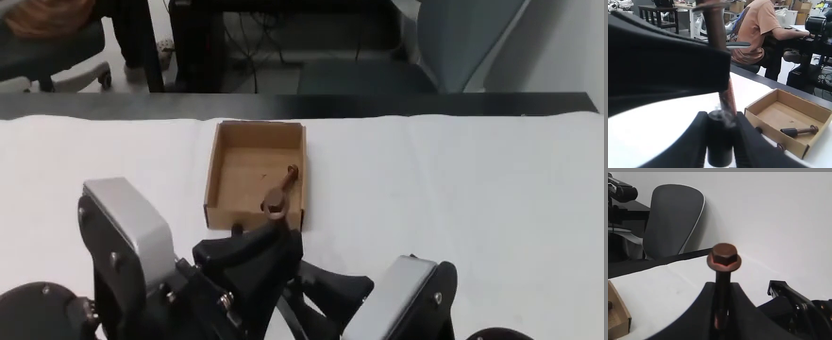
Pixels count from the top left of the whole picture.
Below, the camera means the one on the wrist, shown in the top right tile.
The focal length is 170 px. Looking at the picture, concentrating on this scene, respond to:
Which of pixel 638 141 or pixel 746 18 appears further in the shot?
pixel 746 18

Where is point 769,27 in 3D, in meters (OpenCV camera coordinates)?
(0.375, -0.376, 1.318)

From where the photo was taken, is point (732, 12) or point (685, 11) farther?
point (685, 11)

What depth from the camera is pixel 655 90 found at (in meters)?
0.090

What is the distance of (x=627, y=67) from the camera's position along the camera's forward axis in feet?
0.267

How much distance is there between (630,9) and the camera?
1.777m

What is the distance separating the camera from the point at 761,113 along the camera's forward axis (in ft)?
1.510

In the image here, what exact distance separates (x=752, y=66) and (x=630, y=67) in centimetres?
155.6

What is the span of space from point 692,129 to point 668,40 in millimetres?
47

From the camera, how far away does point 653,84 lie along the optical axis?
3.54 inches

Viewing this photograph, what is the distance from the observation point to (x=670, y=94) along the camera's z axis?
0.090 metres

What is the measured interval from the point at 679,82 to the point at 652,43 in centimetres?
2.3

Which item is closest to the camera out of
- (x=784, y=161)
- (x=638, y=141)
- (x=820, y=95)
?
(x=784, y=161)

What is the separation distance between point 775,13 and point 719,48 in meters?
1.382

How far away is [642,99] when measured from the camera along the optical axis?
0.285ft

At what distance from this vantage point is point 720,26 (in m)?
0.091

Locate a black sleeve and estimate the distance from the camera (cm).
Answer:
(720, 147), 10.5 cm

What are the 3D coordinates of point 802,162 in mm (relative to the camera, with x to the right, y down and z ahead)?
(160, 166, 334)
